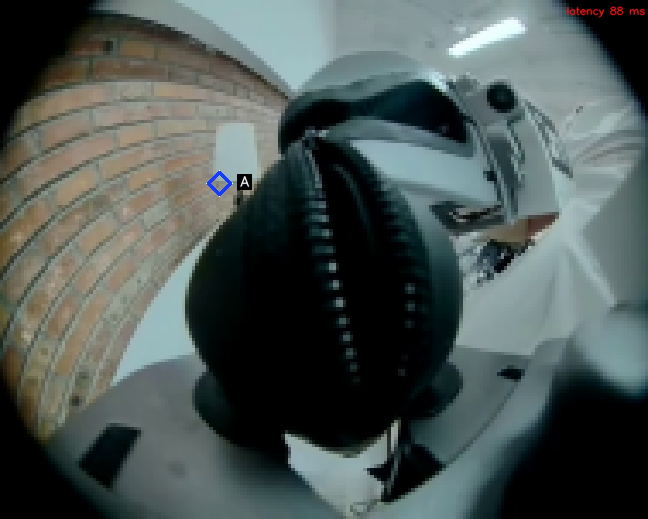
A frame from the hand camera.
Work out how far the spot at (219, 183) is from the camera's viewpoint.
55.6 centimeters
